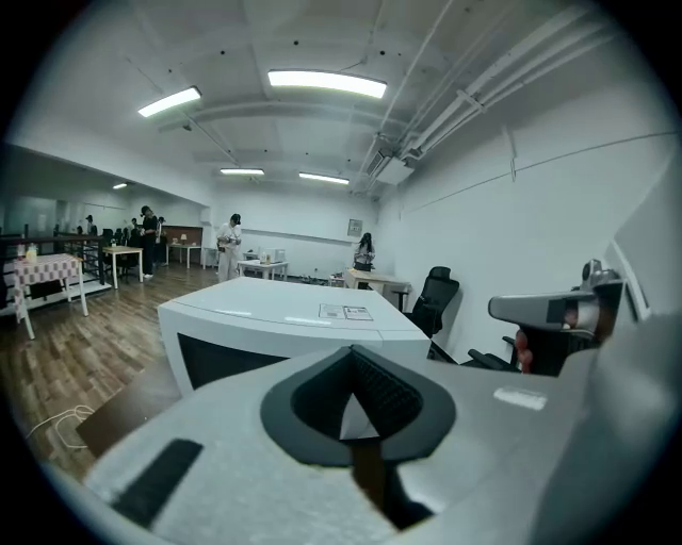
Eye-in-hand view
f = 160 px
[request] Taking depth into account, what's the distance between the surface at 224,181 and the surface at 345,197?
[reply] About 4.14 metres
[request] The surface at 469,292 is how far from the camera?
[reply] About 1.54 metres
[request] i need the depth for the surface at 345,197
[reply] About 5.02 metres
